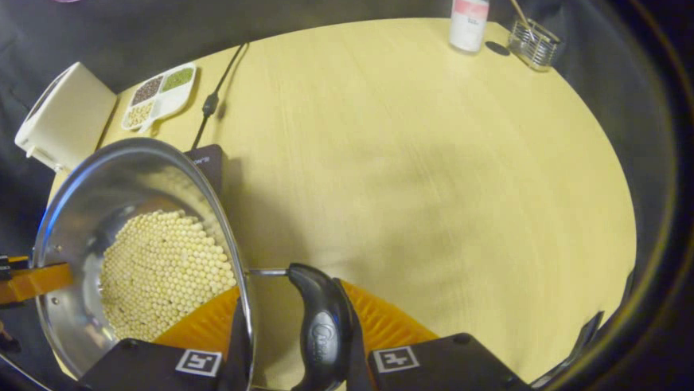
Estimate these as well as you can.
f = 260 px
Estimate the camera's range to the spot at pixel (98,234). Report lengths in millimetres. That's 173 mm.
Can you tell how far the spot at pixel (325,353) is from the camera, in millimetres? Roughly 89 mm.
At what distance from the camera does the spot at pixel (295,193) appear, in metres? I'd say 0.277 m.
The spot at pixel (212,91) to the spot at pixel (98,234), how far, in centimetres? About 31.3 cm.
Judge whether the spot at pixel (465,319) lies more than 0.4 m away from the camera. No
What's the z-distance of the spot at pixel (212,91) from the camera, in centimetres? 35.0 cm from the camera.
